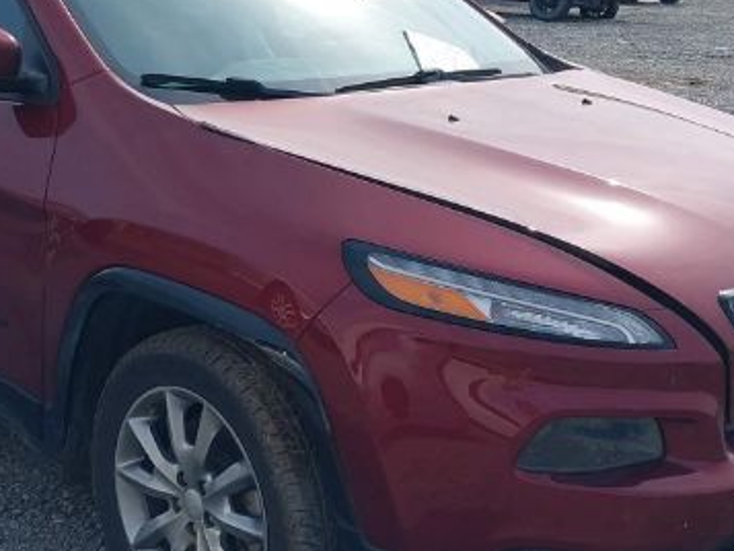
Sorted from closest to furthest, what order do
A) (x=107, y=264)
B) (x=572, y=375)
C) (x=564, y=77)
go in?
(x=572, y=375), (x=107, y=264), (x=564, y=77)

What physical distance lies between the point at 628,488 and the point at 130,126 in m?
1.41

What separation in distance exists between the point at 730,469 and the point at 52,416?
1642 mm

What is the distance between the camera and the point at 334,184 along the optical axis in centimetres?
293

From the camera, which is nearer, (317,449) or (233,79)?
(317,449)

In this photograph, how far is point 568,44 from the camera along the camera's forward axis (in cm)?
1942

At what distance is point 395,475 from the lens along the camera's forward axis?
9.04 ft

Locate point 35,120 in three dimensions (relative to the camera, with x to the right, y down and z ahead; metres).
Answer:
(-0.83, -0.39, 3.39)

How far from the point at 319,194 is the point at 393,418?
1.68ft

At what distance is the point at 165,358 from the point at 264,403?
0.99ft

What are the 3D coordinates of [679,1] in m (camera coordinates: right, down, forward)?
(6.27, -5.56, 28.32)

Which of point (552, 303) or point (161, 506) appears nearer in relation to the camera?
point (552, 303)

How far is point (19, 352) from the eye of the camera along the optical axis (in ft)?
11.4

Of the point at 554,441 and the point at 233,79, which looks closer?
the point at 554,441

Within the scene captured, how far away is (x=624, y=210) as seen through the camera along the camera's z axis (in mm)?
3006

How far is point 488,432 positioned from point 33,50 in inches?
62.9

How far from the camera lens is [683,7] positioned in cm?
2781

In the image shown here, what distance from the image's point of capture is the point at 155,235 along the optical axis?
3.07 m

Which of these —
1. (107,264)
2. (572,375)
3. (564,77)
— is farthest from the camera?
(564,77)

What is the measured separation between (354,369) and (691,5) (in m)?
27.2

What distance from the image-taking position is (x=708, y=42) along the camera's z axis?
20.2 meters

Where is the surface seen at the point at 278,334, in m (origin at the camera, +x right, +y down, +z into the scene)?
(-0.19, 0.12, 2.85)

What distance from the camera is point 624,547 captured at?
268 centimetres
